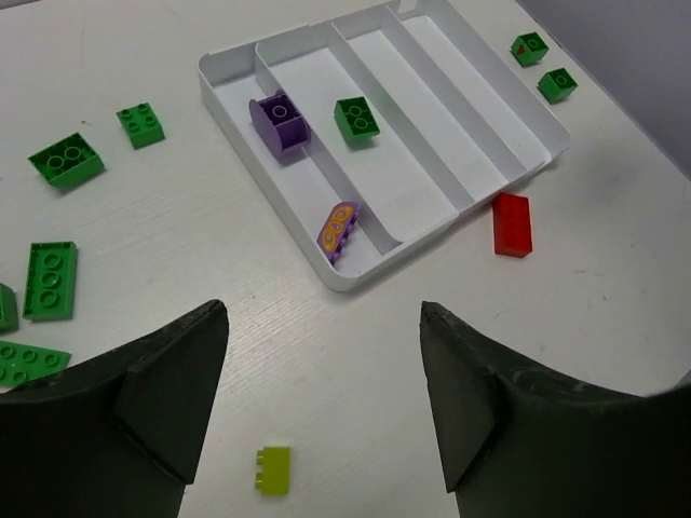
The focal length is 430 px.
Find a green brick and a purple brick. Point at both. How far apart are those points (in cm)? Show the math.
Green brick: at (49, 299), depth ≈ 33.9 cm
Purple brick: at (279, 123), depth ≈ 40.7 cm
Gap in the image plane ≈ 24.1 cm
Depth gap = 40.7 - 33.9 = 6.8 cm
Total distance = sqrt(gap in the image plane^2 + depth gap^2) = sqrt(24.1^2 + 6.8^2) = 25.0 cm
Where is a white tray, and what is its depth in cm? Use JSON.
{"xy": [466, 132], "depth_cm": 48.9}
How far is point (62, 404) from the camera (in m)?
0.062
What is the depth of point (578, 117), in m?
0.537
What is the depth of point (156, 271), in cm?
37.0
